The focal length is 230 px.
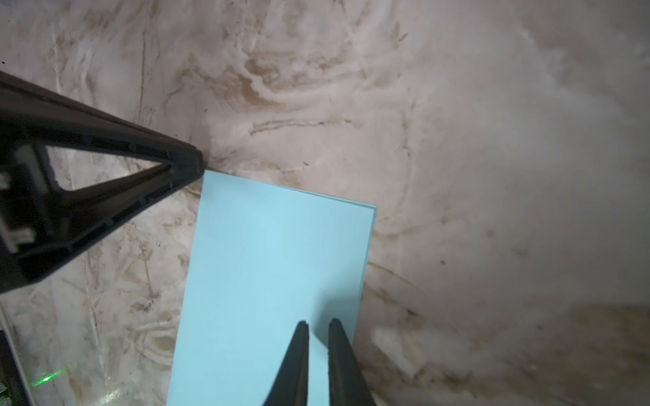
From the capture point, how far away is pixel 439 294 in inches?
3.19

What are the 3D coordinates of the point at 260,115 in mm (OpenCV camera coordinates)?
(-32, -41, 114)

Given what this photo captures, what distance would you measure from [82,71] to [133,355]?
0.229 metres

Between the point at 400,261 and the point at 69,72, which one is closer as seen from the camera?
the point at 400,261

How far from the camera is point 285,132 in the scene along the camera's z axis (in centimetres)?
10.8

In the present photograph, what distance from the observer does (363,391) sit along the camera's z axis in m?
0.061

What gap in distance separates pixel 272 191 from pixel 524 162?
3.72 inches

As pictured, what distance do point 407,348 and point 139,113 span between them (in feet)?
0.684

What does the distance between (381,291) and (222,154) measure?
10.3cm

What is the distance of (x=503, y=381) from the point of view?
0.242 ft

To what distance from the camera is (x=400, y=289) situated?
0.086 meters

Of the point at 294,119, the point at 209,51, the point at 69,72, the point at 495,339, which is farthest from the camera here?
the point at 69,72

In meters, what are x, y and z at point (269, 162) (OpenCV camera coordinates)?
(-0.027, -0.018, 0.112)

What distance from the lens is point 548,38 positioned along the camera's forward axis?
6.8 cm

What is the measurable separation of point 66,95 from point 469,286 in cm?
34.5

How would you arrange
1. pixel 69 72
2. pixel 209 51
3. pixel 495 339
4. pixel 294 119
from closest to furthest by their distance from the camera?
pixel 495 339 → pixel 294 119 → pixel 209 51 → pixel 69 72

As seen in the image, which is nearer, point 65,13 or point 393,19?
point 393,19

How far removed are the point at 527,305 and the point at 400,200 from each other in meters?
0.047

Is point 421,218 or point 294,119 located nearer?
point 421,218

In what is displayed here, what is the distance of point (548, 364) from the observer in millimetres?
69

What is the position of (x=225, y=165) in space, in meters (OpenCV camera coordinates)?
(-0.055, -0.019, 0.124)

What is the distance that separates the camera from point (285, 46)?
10.7 cm

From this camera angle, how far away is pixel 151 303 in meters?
0.156
